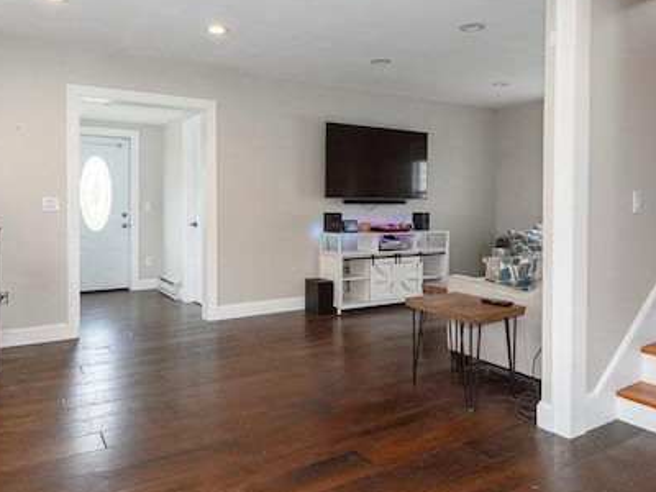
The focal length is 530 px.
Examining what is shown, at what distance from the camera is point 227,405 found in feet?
10.0

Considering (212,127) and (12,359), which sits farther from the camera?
(212,127)

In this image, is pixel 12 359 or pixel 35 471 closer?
pixel 35 471

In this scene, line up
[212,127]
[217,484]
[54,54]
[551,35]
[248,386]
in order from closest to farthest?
[217,484] → [551,35] → [248,386] → [54,54] → [212,127]

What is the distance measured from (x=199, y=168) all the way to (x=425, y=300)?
3.49m

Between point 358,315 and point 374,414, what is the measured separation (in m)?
2.55

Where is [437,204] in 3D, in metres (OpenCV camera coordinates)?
(1.41, -0.55, 6.85)

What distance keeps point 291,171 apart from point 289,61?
119 cm

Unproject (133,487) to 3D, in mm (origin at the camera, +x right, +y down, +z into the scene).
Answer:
(-788, 976, 2169)

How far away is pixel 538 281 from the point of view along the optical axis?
135 inches

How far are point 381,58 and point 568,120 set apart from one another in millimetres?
2586

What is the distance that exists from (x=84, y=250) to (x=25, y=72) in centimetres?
309

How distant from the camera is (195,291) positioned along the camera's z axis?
607 centimetres

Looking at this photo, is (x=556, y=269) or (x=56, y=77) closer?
(x=556, y=269)

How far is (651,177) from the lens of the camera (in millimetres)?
2964

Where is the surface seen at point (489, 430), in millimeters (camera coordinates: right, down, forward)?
(816, 931, 2738)

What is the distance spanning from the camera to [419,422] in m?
2.84

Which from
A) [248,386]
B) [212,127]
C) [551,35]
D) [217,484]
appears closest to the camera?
[217,484]

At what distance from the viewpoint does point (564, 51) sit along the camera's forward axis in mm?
2540

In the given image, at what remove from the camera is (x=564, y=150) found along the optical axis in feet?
8.38

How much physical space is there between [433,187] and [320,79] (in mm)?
2155

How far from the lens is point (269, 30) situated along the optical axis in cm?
397

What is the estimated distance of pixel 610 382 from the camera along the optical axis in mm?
2837
